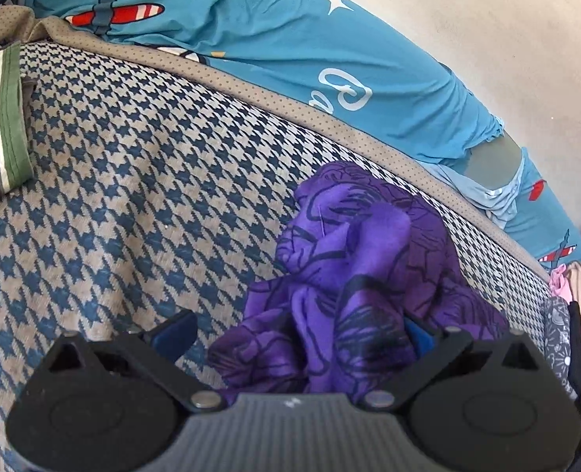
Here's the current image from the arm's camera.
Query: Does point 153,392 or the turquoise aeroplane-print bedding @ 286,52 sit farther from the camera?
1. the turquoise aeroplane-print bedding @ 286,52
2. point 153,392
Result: 1.
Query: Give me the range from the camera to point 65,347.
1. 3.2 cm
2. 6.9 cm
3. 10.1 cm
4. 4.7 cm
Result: 2.
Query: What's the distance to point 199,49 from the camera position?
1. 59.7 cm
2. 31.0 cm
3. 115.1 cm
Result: 2.
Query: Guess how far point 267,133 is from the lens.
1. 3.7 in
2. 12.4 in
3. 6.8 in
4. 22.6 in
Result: 2.
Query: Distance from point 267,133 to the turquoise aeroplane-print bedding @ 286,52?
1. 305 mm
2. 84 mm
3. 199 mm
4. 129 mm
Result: 4.
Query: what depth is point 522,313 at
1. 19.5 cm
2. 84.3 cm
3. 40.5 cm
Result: 3.
